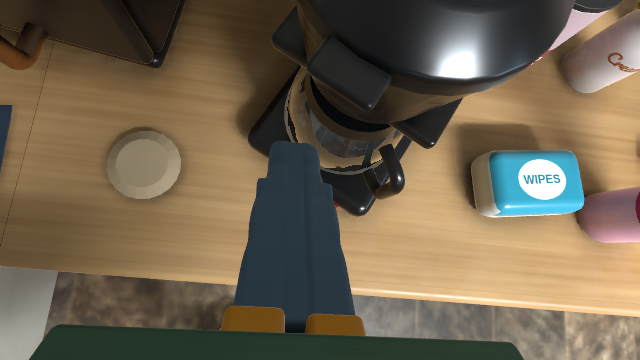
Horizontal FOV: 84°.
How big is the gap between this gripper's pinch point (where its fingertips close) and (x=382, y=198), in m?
0.212

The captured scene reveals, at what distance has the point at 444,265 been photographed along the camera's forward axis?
1.531 ft

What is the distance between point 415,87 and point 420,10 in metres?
0.033

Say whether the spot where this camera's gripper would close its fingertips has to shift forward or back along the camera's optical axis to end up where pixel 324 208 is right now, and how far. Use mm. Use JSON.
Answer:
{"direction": "back", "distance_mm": 52}

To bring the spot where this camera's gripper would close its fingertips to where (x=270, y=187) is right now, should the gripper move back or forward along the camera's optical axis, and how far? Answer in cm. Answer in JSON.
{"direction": "back", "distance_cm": 4.4}

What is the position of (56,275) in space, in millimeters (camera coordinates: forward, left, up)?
(1164, 866, -314)

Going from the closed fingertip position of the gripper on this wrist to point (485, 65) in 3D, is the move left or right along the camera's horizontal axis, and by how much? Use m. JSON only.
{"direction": "right", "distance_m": 0.086}

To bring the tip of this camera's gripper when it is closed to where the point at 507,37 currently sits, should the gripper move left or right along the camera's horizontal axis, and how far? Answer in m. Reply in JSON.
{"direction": "right", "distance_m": 0.094}

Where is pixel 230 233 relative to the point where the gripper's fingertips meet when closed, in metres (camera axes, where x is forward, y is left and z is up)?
(0.271, 0.098, -0.077)

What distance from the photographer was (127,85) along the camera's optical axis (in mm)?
456

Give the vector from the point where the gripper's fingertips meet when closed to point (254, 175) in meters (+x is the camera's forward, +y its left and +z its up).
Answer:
(0.289, 0.072, -0.004)

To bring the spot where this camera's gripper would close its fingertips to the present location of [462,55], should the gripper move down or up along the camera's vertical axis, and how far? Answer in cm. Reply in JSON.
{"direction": "up", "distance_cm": 4.4}

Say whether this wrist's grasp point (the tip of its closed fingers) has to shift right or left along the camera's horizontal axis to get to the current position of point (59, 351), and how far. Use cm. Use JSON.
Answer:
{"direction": "left", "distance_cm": 2.6}

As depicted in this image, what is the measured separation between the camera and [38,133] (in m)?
0.431

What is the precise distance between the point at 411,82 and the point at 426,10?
3.0cm

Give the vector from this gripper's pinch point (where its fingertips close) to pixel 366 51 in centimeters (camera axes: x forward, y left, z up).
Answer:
(-1.2, -3.3, 4.6)

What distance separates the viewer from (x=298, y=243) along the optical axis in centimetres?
10.0

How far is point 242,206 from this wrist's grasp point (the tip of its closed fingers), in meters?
0.295

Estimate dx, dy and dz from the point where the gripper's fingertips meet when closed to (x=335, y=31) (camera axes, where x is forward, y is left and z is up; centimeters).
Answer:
(-1.0, -1.9, 5.6)

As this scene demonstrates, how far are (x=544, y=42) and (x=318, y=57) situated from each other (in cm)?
10.7
